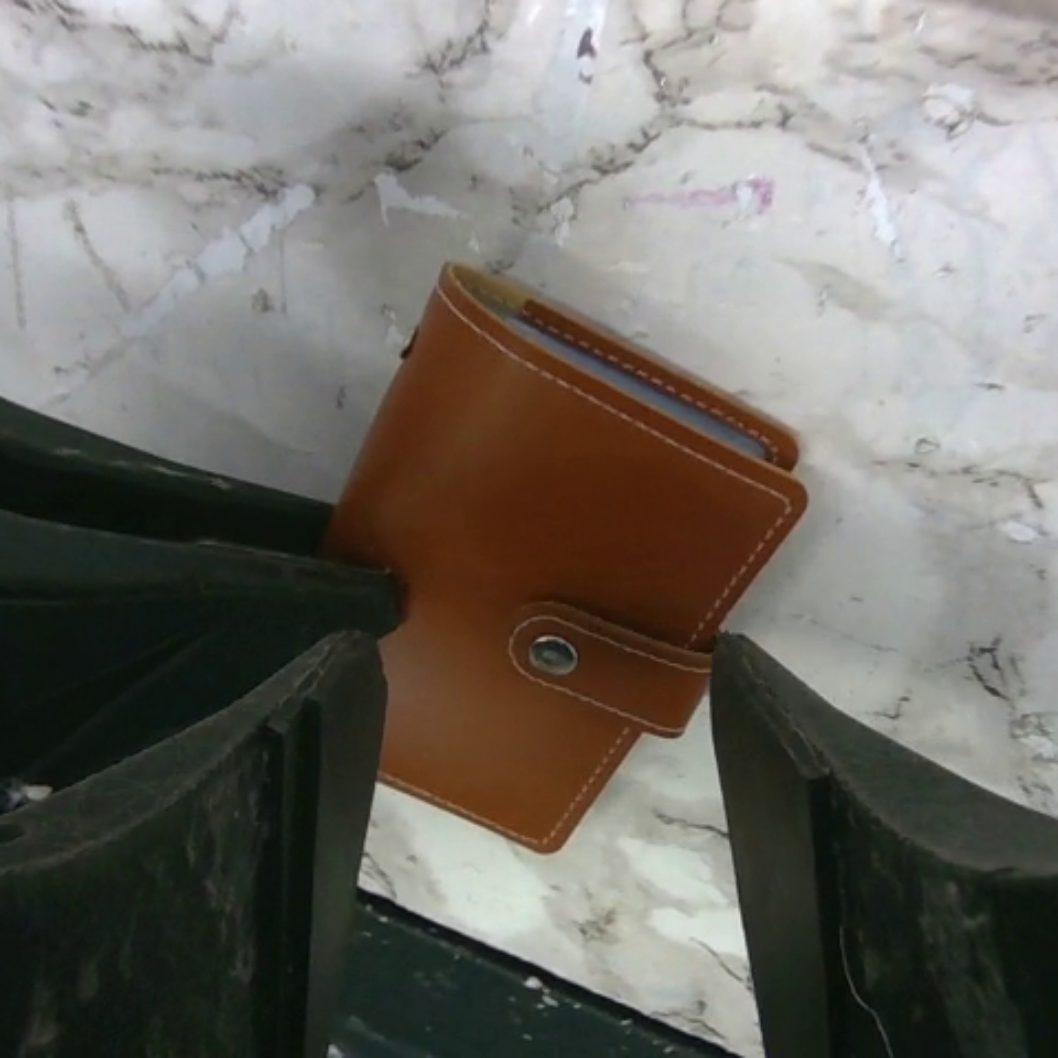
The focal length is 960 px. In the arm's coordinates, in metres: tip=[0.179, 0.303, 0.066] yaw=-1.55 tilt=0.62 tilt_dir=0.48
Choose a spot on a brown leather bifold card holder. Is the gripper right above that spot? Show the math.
Brown leather bifold card holder: at (574, 501)
Where the gripper would land: (602, 584)
Offset right in the picture ≈ -0.004 m
Offset up in the picture ≈ 0.016 m
Picture right, in the arm's axes = (cos(yaw), sin(yaw)) = (cos(-1.55), sin(-1.55)) = (0.021, -1.000)
Picture up, in the arm's axes = (-sin(yaw), cos(yaw)) = (1.000, 0.021)
Move = offset right × picture right + offset up × picture up = -0.004 × (0.021, -1.000) + 0.016 × (1.000, 0.021) = (0.016, 0.004) m
New position = tip + move = (0.179, 0.303) + (0.016, 0.004) = (0.195, 0.307) m
Distance to move = √(0.016² + 0.004²) = 0.016 m
Lined up (within 0.02 m)? 0.016 < 0.02, so yes
